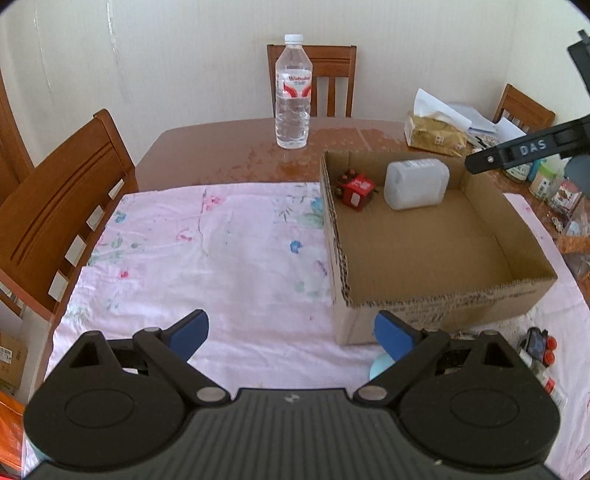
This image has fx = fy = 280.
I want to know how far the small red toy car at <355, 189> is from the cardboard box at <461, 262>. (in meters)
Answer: 0.165
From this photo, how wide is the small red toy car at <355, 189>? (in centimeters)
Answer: 5.0
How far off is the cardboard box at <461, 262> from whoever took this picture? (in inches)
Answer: 11.5
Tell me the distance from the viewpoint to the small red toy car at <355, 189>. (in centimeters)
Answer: 33.8
